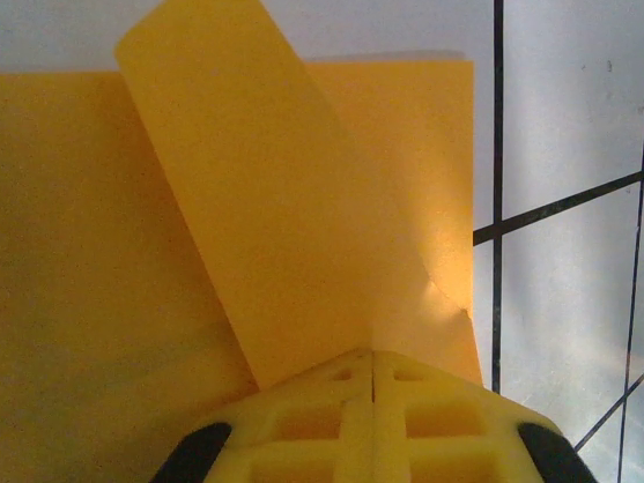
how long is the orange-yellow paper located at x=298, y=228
approx. 6.5 cm

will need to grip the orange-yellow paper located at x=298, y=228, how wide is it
approx. 3.3 cm

